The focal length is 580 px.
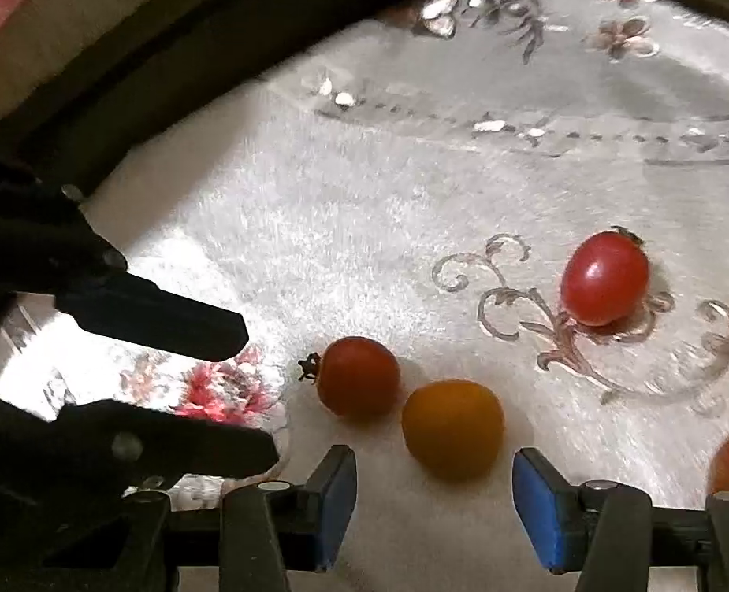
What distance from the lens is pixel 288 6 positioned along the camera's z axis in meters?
0.33

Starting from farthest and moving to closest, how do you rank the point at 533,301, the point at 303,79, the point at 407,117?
the point at 303,79
the point at 407,117
the point at 533,301

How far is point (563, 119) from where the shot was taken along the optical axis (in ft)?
0.87

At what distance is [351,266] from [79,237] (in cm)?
12.7

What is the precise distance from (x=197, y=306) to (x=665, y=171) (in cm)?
20.2

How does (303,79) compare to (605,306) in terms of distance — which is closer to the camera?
(605,306)

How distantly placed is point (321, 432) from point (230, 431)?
0.247ft

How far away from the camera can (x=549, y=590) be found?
0.525ft

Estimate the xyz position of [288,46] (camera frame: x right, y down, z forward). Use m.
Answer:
(-0.051, -0.156, 0.341)

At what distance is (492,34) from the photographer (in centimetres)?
31.5

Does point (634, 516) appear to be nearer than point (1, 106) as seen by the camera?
Yes

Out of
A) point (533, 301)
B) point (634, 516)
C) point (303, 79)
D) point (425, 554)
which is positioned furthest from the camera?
point (303, 79)

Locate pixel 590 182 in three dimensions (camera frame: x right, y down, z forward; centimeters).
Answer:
(9.8, -5.1, 24.0)

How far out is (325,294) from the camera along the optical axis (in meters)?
0.25

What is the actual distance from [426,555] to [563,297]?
103 millimetres

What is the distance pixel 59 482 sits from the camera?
102 millimetres

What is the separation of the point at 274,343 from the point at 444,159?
11.6 centimetres

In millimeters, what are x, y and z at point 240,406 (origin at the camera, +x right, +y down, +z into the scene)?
(-50, 44, 229)

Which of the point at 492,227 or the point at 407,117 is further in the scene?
the point at 407,117

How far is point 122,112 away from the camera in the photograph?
11.86 inches

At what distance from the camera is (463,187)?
0.844ft

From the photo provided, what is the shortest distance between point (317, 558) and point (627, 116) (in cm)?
24.8

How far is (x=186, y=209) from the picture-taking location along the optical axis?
29.5 centimetres
